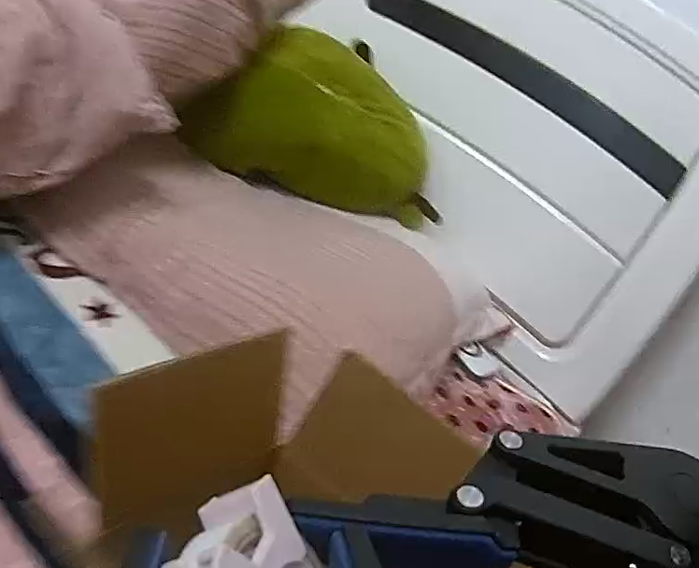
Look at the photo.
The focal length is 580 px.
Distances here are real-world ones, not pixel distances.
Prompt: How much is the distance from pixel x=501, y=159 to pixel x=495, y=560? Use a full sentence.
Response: From pixel x=501, y=159 to pixel x=495, y=560 it is 0.731 m.

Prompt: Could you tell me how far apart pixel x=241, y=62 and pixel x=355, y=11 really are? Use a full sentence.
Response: Measured in 3D, the distance from pixel x=241, y=62 to pixel x=355, y=11 is 0.293 m.

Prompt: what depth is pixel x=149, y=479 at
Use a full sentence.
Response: Pixel x=149, y=479 appears at a camera distance of 0.230 m.

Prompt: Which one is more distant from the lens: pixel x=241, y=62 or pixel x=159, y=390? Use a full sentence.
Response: For pixel x=241, y=62 versus pixel x=159, y=390, the deeper object is pixel x=241, y=62.

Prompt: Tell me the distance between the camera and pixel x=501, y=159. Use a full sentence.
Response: Relative to the camera, pixel x=501, y=159 sits at a depth of 0.785 m.

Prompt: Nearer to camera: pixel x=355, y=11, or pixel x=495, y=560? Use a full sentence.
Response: In the comparison between pixel x=355, y=11 and pixel x=495, y=560, the closer to the camera is pixel x=495, y=560.

